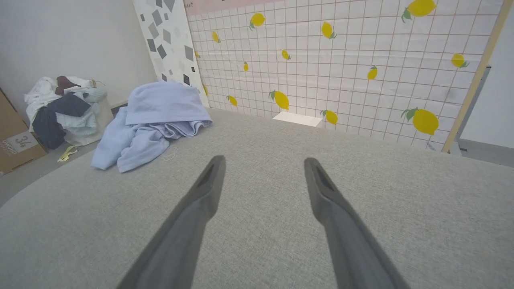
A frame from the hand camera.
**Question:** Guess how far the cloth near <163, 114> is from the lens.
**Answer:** 0.382 meters

